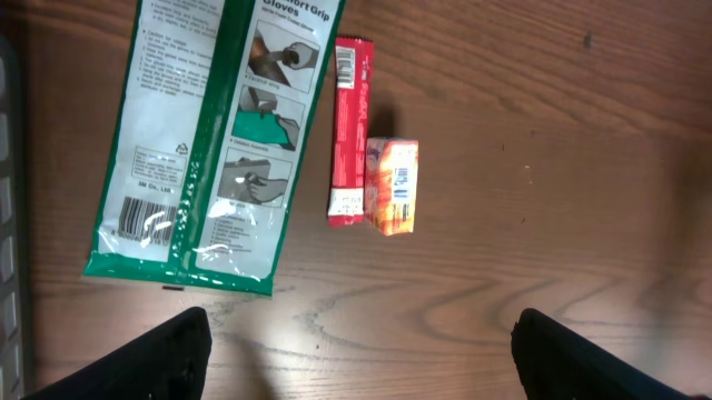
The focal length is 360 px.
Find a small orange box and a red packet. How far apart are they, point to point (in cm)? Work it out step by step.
Small orange box: at (392, 185), depth ≈ 27.9 cm
Red packet: at (353, 128), depth ≈ 30.3 cm
Difference across the image ≈ 5.7 cm
Depth difference = 30.3 − 27.9 = 2.4 cm
Distance = √(difference across the image² + depth difference²) = √(5.7² + 2.4²) = 6.2 cm
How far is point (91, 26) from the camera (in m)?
0.244
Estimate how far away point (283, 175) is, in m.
0.289
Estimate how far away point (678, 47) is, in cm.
40.4
